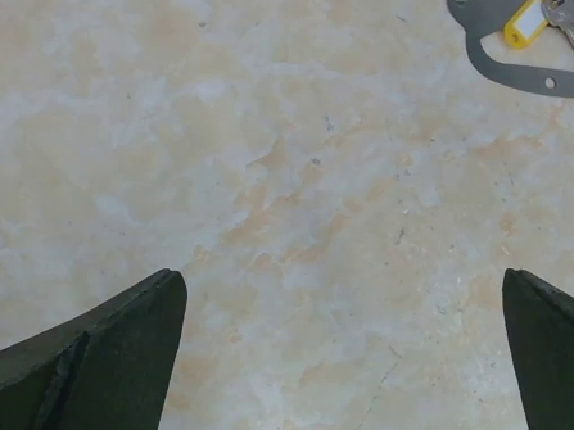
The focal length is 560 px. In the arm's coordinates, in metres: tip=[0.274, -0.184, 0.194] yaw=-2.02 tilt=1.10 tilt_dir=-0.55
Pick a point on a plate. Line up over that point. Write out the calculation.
Plate: pixel (547, 82)
Going straight down, the gripper lands at: (281, 308)
Error right in the image ≈ 0.180 m
Error up in the image ≈ 0.157 m
Image right, in the arm's axes = (cos(yaw), sin(yaw)) = (cos(-2.02), sin(-2.02)) = (-0.434, -0.901)
Image up, in the arm's axes = (-sin(yaw), cos(yaw)) = (0.901, -0.434)
Move = error right × image right + error up × image up = 0.180 × (-0.434, -0.901) + 0.157 × (0.901, -0.434) = (0.063, -0.230) m
Target = tip + move = (0.274, -0.184) + (0.063, -0.230) = (0.337, -0.414) m
Length of the move = √(0.063² + (-0.230)²) = 0.238 m
Lined up before the move (within 0.02 m)? 0.238 ≥ 0.02, so no
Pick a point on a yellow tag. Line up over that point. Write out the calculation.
Yellow tag: pixel (525, 19)
Going straight down, the gripper lands at: (281, 308)
Error right in the image ≈ 0.163 m
Error up in the image ≈ 0.198 m
Image right, in the arm's axes = (cos(yaw), sin(yaw)) = (cos(-2.02), sin(-2.02)) = (-0.434, -0.901)
Image up, in the arm's axes = (-sin(yaw), cos(yaw)) = (0.901, -0.434)
Move = error right × image right + error up × image up = 0.163 × (-0.434, -0.901) + 0.198 × (0.901, -0.434) = (0.108, -0.233) m
Target = tip + move = (0.274, -0.184) + (0.108, -0.233) = (0.382, -0.417) m
Length of the move = √(0.108² + (-0.233)²) = 0.257 m
Lined up before the move (within 0.02 m)? 0.257 ≥ 0.02, so no
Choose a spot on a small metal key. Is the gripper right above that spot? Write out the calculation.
Small metal key: pixel (570, 37)
Going straight down, the gripper lands at: (281, 308)
Error right in the image ≈ 0.200 m
Error up in the image ≈ 0.192 m
Image right, in the arm's axes = (cos(yaw), sin(yaw)) = (cos(-2.02), sin(-2.02)) = (-0.434, -0.901)
Image up, in the arm's axes = (-sin(yaw), cos(yaw)) = (0.901, -0.434)
Move = error right × image right + error up × image up = 0.200 × (-0.434, -0.901) + 0.192 × (0.901, -0.434) = (0.086, -0.264) m
Target = tip + move = (0.274, -0.184) + (0.086, -0.264) = (0.360, -0.448) m
Length of the move = √(0.086² + (-0.264)²) = 0.278 m
Lined up (within 0.02 m)? 0.278 ≥ 0.02, so no
